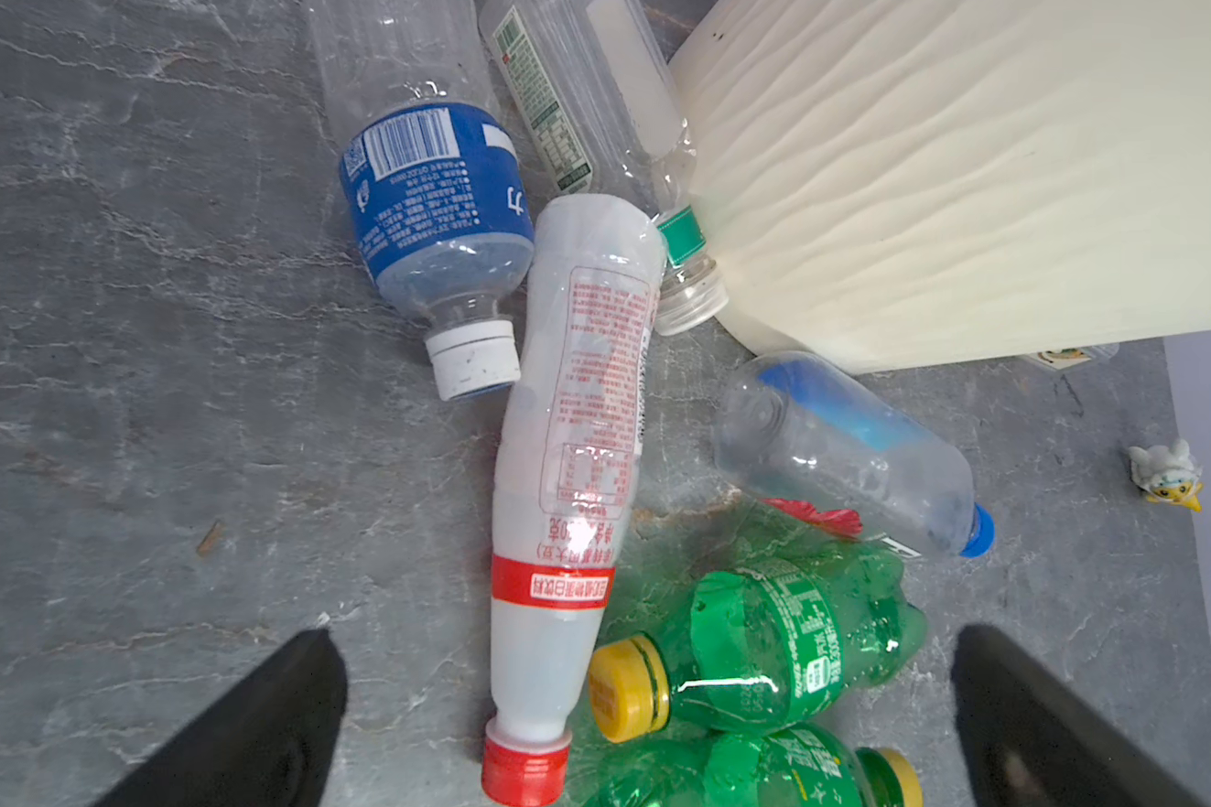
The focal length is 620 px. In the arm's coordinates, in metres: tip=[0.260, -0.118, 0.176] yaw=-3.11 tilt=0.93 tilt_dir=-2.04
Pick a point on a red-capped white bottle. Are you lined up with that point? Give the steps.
Red-capped white bottle: pixel (571, 460)
Spot straight below the gripper: (380, 592)
Offset right in the image ≈ 0.047 m
Offset up in the image ≈ 0.042 m
Image right, in the arm's axes = (cos(yaw), sin(yaw)) = (cos(-3.11), sin(-3.11)) = (-1.000, -0.032)
Image up, in the arm's axes = (-sin(yaw), cos(yaw)) = (0.032, -1.000)
Move = offset right × image right + offset up × image up = 0.047 × (-1.000, -0.032) + 0.042 × (0.032, -1.000) = (-0.046, -0.044) m
Target = tip + move = (0.260, -0.118) + (-0.046, -0.044) = (0.214, -0.162) m
Length of the move = √((-0.046)² + (-0.044)²) = 0.064 m
Lined up (within 0.02 m)? 0.064 ≥ 0.02, so no
